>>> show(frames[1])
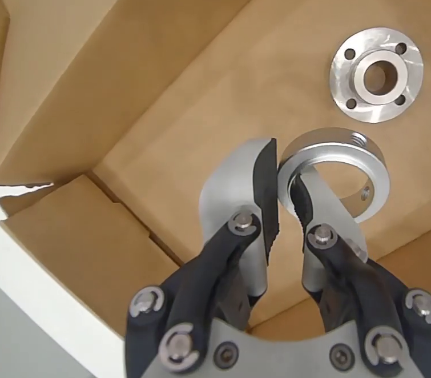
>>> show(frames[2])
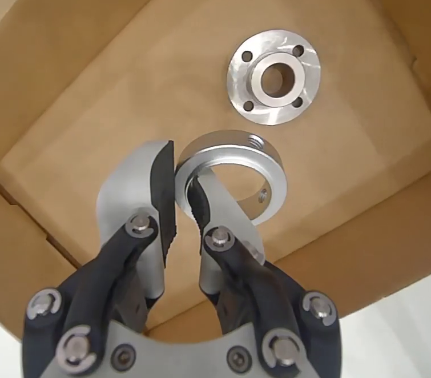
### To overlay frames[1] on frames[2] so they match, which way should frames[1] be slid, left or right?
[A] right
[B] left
B

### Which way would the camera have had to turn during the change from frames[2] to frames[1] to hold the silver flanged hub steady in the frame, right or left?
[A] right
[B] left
A

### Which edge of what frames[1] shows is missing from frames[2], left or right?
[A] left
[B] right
A

